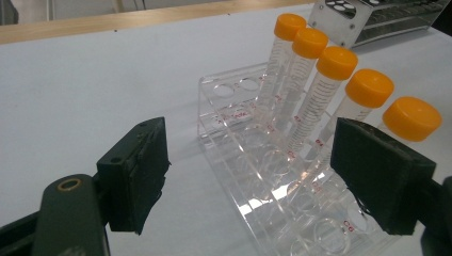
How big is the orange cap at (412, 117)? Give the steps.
Actual size ≈ 2.1 cm
Edge pixels: (397, 133), (427, 103)
Size in pixels = √((427 - 397)² + (133 - 103)²) = 42 px
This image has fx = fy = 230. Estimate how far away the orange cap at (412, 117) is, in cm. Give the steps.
Depth = focal length × actual size / size in pixels = 230 × 2.1 / 42 = 11.5 cm
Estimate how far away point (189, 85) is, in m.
0.286
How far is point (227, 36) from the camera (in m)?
0.373
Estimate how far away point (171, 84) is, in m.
0.284
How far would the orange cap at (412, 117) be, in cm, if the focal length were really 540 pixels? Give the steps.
Depth = focal length × actual size / size in pixels = 540 × 2.1 / 42 = 27.0 cm
